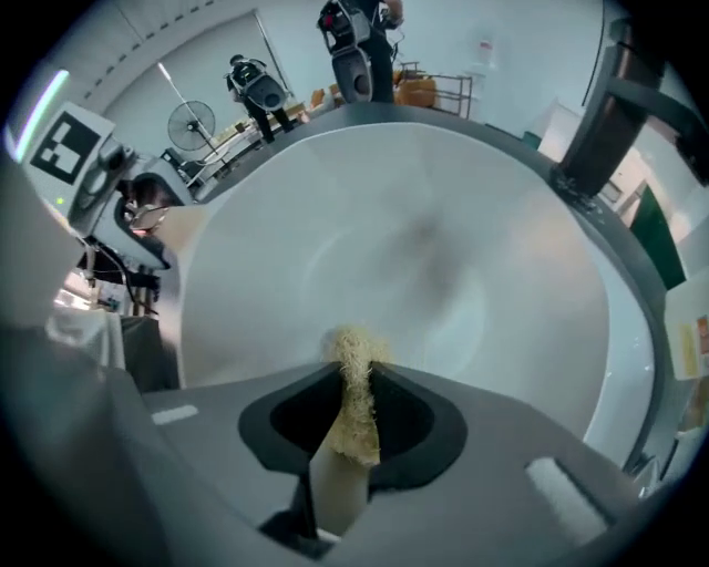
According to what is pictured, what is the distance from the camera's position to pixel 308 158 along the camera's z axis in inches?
5.59

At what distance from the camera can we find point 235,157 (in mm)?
2279

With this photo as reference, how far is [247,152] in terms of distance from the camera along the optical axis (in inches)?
92.99

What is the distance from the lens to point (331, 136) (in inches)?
5.26

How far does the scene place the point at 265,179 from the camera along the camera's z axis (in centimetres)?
12.8

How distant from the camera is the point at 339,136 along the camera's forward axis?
13.5 centimetres

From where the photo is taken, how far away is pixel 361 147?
14.5 centimetres

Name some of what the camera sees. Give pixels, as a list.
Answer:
- yellow scrubber [355,351]
